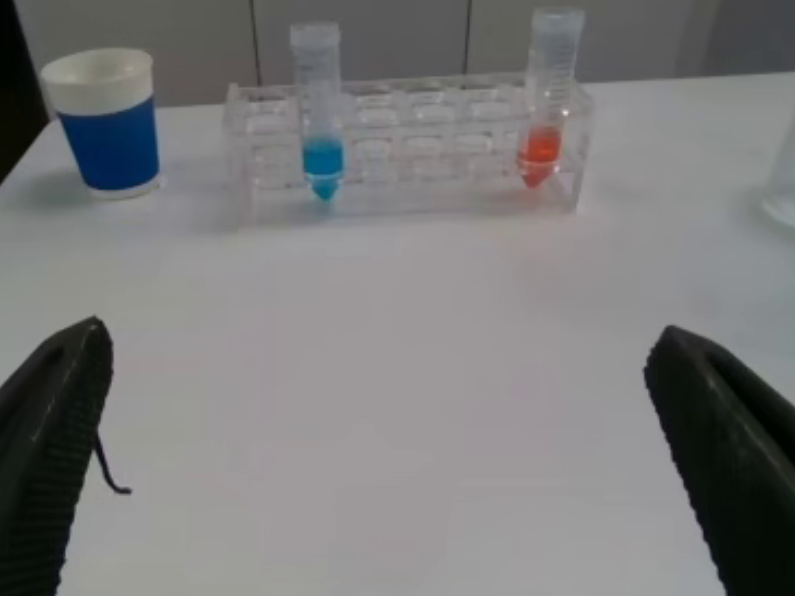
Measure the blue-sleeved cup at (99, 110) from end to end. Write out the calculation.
Real size ≈ 10.6 cm
Opposite edges: (95, 51), (105, 197)
Size in the image = √((105 − 95)² + (197 − 51)²) = 146 px
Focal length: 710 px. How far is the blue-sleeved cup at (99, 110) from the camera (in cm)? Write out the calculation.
Distance = focal length × real size ÷ size in the image = 710 × 10.6 ÷ 146 = 51.5 cm
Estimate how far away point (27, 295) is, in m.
0.45
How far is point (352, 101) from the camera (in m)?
0.48
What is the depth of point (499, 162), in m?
0.47
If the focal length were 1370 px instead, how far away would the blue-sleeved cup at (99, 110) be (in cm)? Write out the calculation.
Distance = focal length × real size ÷ size in the image = 1370 × 10.6 ÷ 146 = 99.5 cm
